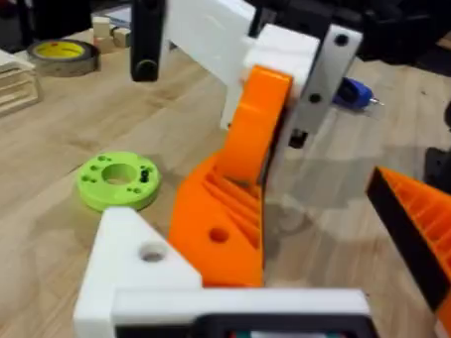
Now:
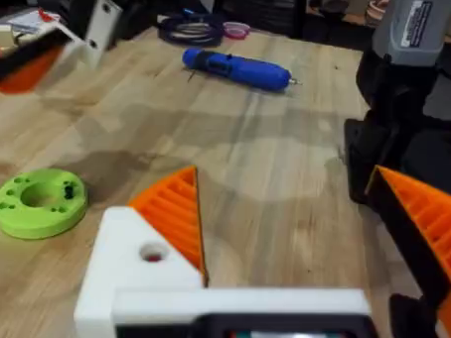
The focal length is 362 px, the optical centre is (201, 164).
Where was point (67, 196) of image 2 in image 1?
[142, 179]
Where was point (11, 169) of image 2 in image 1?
[95, 148]
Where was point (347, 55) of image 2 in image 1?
[437, 80]
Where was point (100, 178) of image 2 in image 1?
[173, 168]
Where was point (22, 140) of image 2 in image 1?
[107, 123]
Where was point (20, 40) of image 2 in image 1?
[115, 32]
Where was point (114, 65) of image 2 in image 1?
[193, 66]
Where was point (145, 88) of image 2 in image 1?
[223, 90]
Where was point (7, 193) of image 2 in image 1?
[90, 168]
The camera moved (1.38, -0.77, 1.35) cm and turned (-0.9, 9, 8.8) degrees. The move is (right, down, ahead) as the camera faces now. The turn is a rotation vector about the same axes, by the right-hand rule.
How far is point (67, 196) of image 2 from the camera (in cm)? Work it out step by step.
Same point in image 1: (142, 179)
Lens distortion: small
With the camera's turn undone = (142, 179) rotated by (0.9, -9, -8.8) degrees = (85, 187)
Parallax in x = 85 - 67 = 18 px
Pixels from centre = 85 - 201 = -116 px
Depth = (focal length * move right - pixels from centre * move ahead) / parallax = (362 * 1.38 - (-116) * 1.35) / 18 = (499.56 - (-156.6)) / 18 = 656.16 / 18 = 36.5 cm
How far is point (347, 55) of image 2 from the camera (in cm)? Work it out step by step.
Same point in image 1: (437, 80)
Lens distortion: small
With the camera's turn undone = (437, 80) rotated by (0.9, -9, -8.8) degrees = (350, 53)
Parallax in x = 350 - 347 = 3 px, too small to triangulate
Estimated depth ~ 84.9 cm
